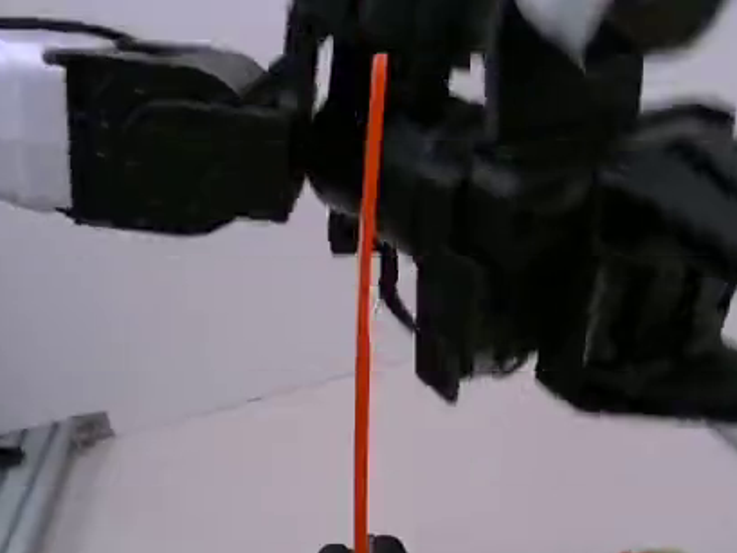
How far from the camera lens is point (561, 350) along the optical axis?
0.586 ft

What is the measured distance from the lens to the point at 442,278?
0.565ft

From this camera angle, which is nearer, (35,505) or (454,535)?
(454,535)

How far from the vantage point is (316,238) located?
0.85m

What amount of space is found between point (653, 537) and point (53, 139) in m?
0.54

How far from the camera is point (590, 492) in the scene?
0.62 m

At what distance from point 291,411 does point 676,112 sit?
2.347ft

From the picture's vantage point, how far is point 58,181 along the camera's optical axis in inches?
9.35

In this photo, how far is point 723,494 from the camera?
59.5 cm

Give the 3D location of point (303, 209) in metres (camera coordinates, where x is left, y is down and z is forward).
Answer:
(0.076, -0.077, 0.834)

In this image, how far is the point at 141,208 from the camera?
23.6cm

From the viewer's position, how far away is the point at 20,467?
774mm

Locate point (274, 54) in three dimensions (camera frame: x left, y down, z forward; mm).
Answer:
(102, -241, 784)

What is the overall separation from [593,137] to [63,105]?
164 millimetres

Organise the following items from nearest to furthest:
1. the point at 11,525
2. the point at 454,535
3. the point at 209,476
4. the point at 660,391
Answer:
the point at 660,391
the point at 454,535
the point at 11,525
the point at 209,476

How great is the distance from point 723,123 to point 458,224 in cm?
8.7

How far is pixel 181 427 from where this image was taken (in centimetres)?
86.8

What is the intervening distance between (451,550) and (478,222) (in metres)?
0.49

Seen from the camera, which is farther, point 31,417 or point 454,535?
point 31,417

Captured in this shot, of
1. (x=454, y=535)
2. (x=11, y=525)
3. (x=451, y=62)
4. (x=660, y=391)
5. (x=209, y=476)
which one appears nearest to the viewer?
(x=660, y=391)

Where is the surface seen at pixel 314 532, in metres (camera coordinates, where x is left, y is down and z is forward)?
(0.050, 0.238, 0.643)

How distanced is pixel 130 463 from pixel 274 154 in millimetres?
683
